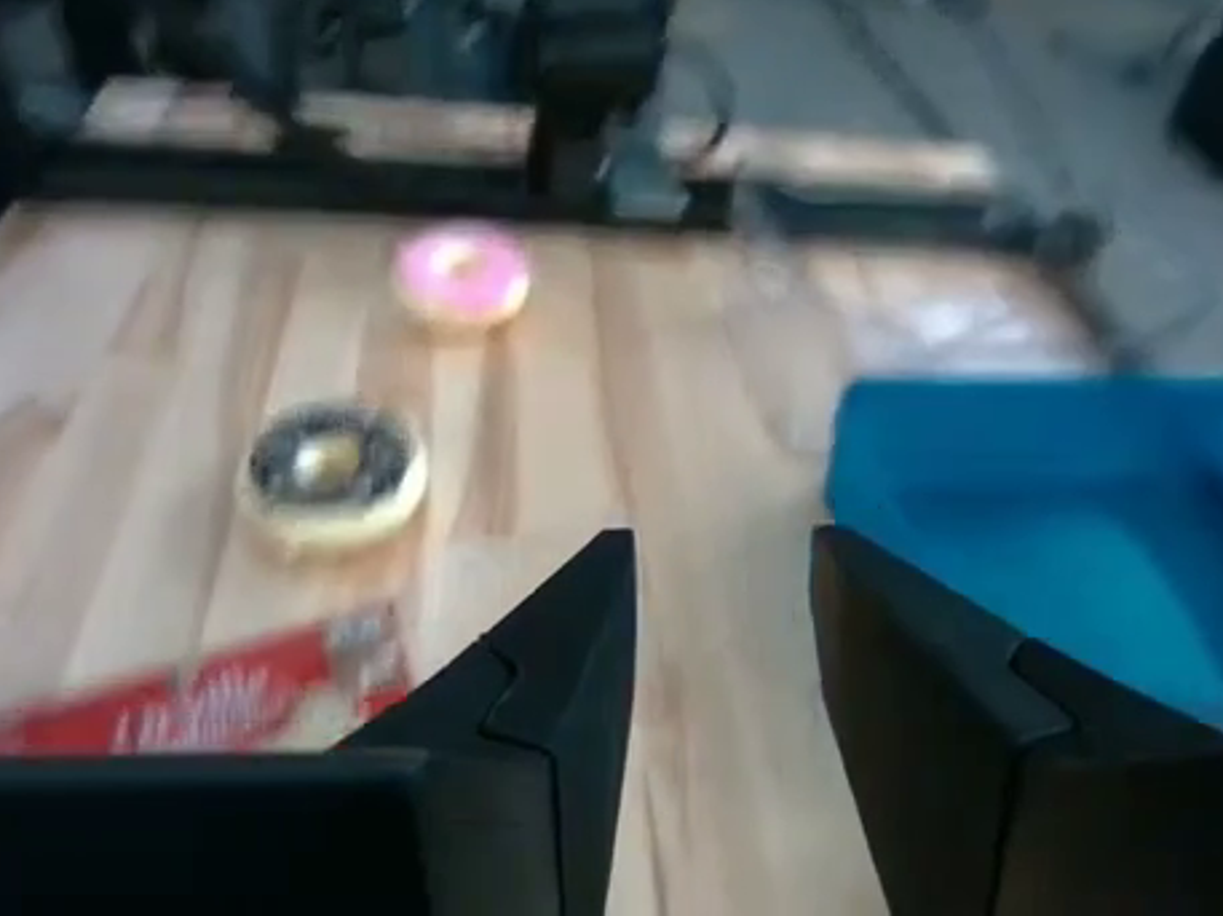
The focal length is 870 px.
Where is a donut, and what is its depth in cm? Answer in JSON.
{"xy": [464, 277], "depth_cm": 52.3}
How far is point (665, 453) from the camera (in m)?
0.472
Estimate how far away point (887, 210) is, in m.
0.683
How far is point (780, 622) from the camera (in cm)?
40.3
